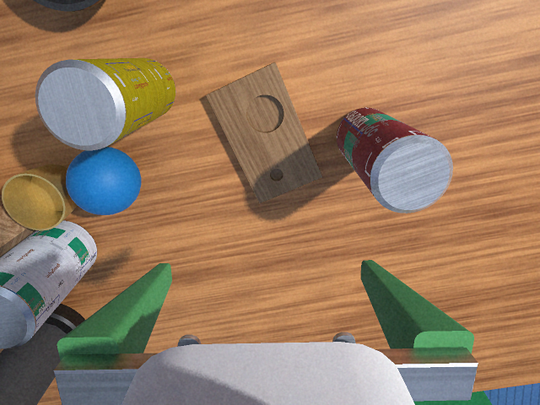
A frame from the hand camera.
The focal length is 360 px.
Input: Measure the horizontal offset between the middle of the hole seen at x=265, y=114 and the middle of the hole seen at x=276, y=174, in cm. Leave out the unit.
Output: 6.0
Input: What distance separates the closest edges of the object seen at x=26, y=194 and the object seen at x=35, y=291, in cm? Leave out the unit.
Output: 0.6
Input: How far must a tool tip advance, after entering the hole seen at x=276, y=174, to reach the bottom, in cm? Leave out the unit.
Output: 0.7
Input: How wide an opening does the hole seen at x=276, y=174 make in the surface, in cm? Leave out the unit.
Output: 1.3
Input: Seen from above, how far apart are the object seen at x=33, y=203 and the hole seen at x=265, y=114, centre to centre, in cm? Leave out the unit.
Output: 22.9
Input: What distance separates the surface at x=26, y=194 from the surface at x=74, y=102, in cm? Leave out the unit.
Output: 20.6
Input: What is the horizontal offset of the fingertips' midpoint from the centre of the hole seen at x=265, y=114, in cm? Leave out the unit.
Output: 2.4
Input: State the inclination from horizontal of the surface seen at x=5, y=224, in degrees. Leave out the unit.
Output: 90
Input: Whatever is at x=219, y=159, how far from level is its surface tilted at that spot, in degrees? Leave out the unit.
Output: 0
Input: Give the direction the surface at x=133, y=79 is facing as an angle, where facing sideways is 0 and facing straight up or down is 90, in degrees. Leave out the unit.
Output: 0
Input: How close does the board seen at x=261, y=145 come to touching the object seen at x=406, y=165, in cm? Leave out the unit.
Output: 2.5
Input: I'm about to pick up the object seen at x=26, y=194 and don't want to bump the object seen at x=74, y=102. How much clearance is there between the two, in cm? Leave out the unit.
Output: 8.9
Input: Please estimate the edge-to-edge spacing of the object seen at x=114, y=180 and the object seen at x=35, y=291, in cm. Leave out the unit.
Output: 4.5
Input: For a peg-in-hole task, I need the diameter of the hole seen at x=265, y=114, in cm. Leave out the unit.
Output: 3.5
